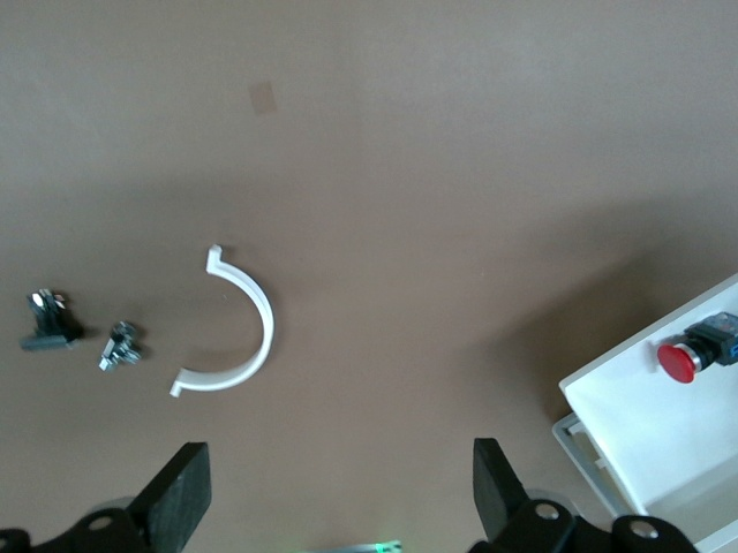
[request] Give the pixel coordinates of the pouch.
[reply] I'd need a view that shows the pouch, and this one doesn't.
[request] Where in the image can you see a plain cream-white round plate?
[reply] There isn't a plain cream-white round plate in this view.
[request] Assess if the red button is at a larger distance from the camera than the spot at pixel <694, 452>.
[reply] no
